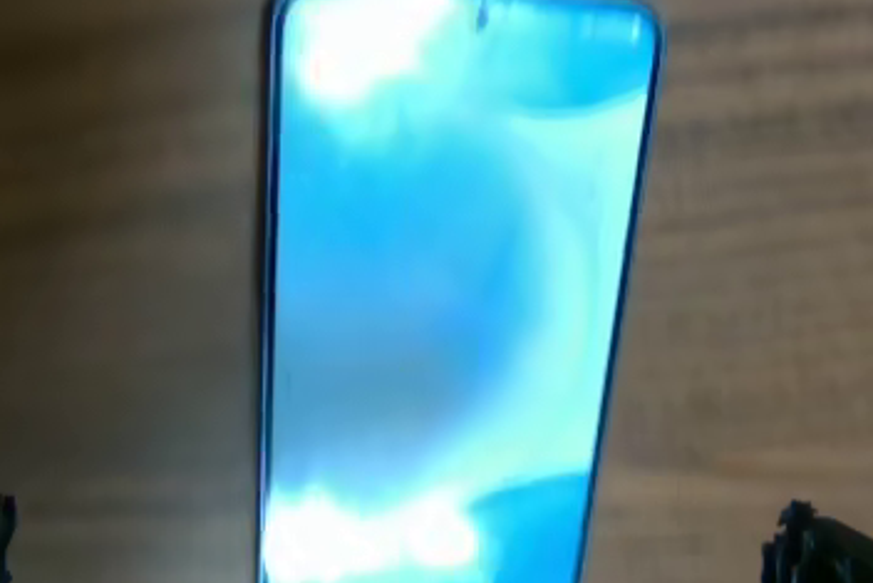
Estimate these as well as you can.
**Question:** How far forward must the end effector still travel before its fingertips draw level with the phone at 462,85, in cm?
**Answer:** about 7.8 centimeters

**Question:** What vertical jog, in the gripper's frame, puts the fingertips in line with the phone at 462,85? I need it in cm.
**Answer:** up: 3.6 centimeters

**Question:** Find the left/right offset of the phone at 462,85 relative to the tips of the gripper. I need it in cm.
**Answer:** right: 1.2 centimeters

